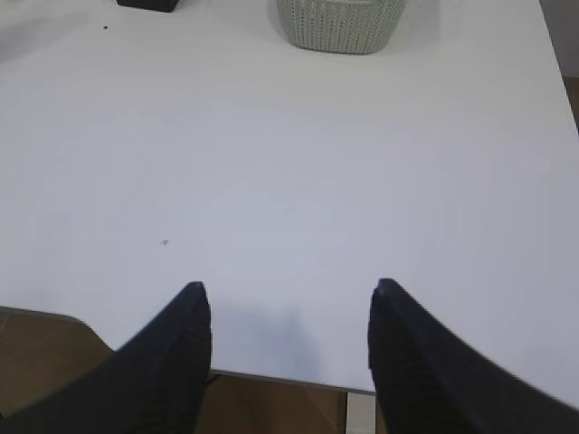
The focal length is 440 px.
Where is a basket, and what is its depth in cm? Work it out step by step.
Location: (339, 22)
Opposite edges: (281, 27), (395, 27)
Size in the image = 395 - 281 = 114 px
Real size ~ 12.8 cm
Depth = focal length * real size / size in the image = 440 * 12.8 / 114 = 49.4 cm
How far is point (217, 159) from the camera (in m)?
0.435
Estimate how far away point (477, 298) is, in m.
0.363
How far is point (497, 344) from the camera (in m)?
0.344
